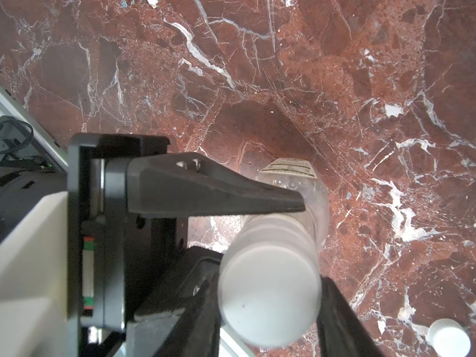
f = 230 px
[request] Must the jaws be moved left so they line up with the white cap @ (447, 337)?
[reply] no
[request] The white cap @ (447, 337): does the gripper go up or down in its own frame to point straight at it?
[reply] down
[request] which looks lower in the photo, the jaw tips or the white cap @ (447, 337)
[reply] the white cap @ (447, 337)
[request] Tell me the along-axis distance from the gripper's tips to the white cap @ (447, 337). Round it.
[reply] 0.09 metres
